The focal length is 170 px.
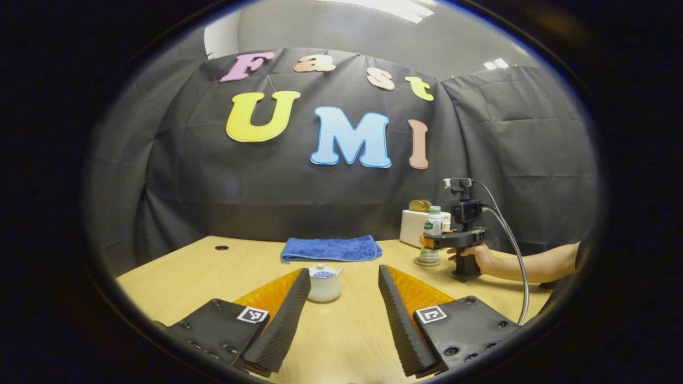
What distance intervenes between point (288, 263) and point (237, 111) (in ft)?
2.72

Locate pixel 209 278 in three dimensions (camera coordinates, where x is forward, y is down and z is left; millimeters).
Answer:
(300, 253, 355)

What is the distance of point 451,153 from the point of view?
0.87 metres

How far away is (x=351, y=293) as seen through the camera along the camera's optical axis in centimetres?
34.0

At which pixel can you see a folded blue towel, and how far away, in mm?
[331, 248], 590 mm

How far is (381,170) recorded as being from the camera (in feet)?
2.61

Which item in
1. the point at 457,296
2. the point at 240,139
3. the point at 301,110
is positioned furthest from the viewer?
the point at 301,110

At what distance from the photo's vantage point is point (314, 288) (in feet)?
0.99

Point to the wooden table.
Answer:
[176,277]

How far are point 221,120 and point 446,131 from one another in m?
1.33

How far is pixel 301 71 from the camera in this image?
0.74 metres

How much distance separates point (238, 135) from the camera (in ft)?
2.12

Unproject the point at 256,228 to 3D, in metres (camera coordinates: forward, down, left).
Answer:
(0.679, 0.169, 0.383)

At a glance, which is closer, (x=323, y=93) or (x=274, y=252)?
(x=274, y=252)

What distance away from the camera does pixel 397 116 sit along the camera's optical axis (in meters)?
0.84

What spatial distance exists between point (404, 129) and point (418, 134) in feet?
0.34

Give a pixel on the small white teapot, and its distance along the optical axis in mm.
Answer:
[324, 285], 305 mm

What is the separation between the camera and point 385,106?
0.83 meters

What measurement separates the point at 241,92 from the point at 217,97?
0.16 m

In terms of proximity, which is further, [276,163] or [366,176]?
[366,176]
